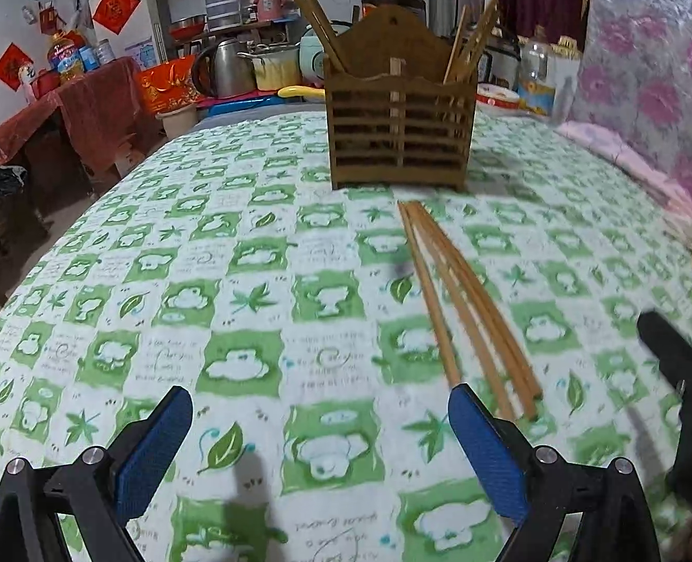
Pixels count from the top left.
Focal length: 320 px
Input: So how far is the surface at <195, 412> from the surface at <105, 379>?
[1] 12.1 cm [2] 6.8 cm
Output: 2
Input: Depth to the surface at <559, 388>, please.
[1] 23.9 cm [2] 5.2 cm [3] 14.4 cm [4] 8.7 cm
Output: 3
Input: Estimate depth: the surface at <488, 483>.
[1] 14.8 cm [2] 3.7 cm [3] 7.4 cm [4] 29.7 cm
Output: 3
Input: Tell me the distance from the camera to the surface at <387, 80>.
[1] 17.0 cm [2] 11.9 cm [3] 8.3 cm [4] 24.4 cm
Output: 4
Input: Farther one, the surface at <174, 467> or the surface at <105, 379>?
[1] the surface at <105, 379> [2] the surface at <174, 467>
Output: 1
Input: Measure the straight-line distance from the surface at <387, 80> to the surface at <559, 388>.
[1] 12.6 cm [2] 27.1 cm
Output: 2
